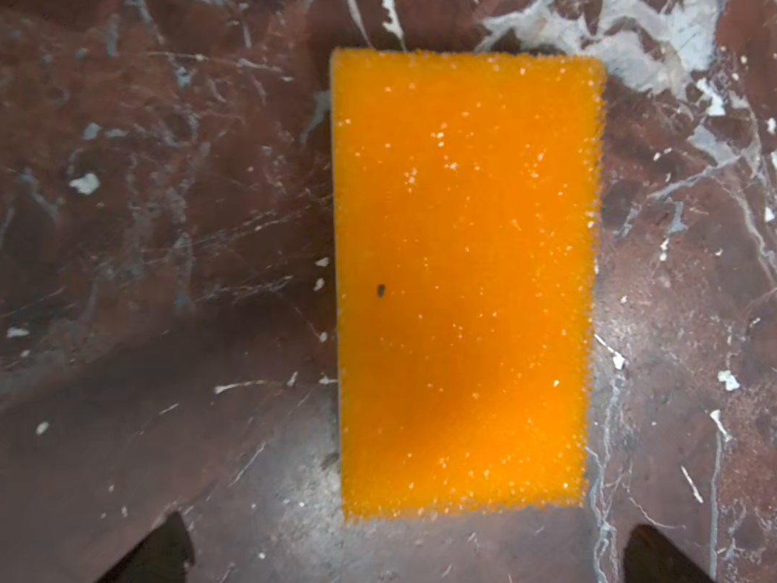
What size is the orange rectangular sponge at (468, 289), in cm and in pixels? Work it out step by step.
Physical size: about 11.1 cm
Edges: (468, 55), (468, 509)
Size in pixels = 509 - 55 = 454 px
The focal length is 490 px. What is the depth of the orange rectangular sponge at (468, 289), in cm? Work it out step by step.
Distance = focal length * physical size / size in pixels = 490 * 11.1 / 454 = 12.0 cm
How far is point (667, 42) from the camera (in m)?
0.146
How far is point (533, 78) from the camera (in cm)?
12.2
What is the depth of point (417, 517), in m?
0.155
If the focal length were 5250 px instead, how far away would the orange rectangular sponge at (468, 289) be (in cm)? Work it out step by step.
Distance = focal length * physical size / size in pixels = 5250 * 11.1 / 454 = 128.4 cm
